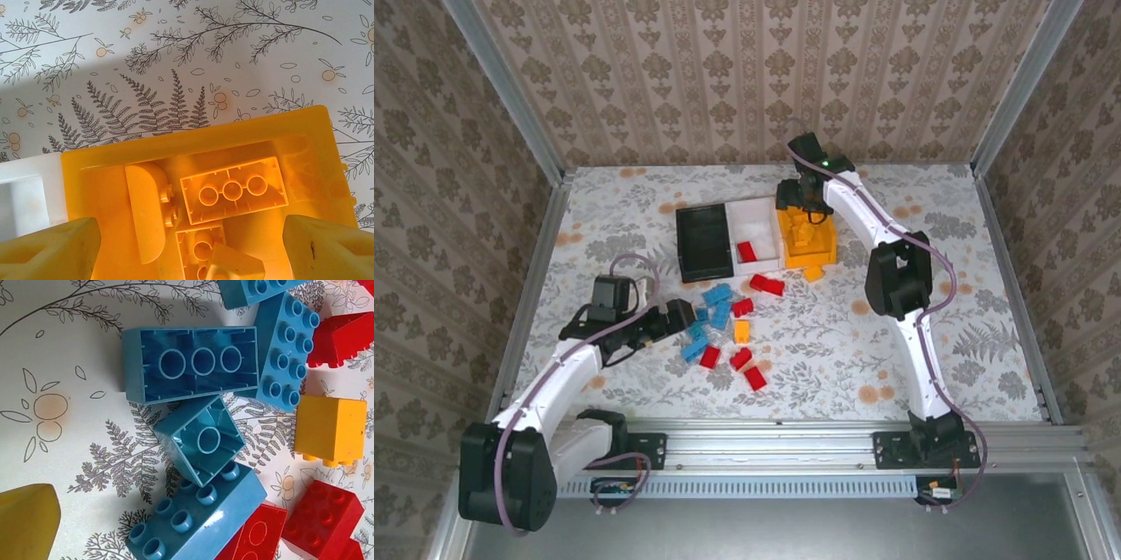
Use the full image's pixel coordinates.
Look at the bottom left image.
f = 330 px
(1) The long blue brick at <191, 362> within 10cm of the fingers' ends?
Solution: yes
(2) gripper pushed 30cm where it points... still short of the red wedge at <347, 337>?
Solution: no
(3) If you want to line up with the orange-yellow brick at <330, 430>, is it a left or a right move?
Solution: right
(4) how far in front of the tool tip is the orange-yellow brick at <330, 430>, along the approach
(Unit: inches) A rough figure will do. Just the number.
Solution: 4
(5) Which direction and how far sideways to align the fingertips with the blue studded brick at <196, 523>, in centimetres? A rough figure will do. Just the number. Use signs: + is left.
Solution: +1
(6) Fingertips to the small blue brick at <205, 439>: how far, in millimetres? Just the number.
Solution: 66
